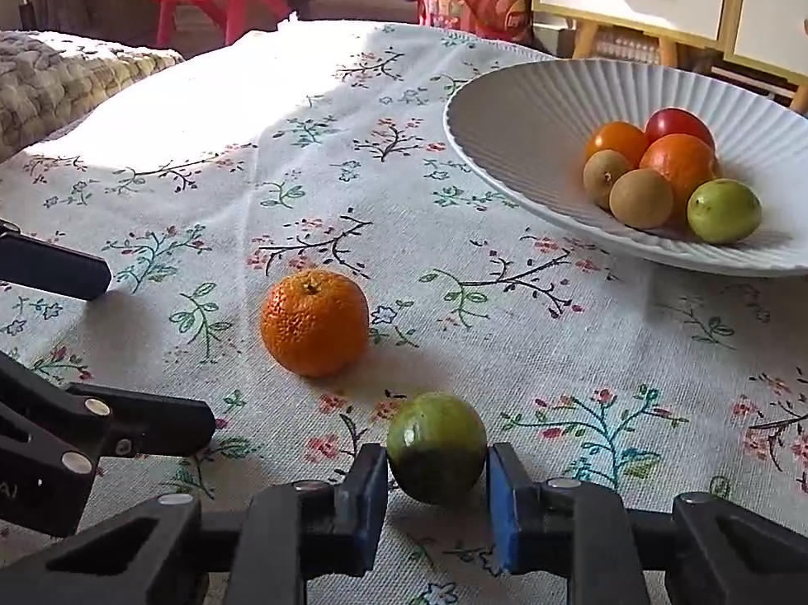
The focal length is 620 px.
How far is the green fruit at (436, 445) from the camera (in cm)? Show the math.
Physical size: about 2.6 cm
Endpoints: (426, 502), (446, 392)
Apparent size = sqrt((446 - 426)^2 + (502 - 392)^2) = 112 px
Depth = focal length * physical size / apparent size = 620 * 2.6 / 112 = 14.4 cm
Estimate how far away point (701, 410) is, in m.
0.182
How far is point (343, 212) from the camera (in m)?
0.265
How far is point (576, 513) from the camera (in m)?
0.087
